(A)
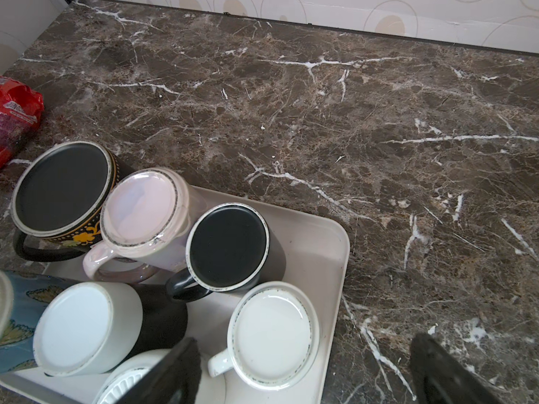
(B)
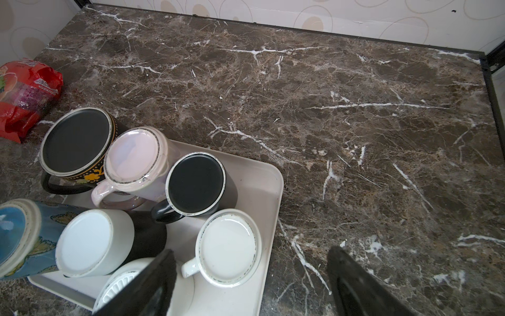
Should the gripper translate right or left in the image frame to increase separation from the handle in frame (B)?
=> Right.
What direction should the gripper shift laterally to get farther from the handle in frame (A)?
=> Right.
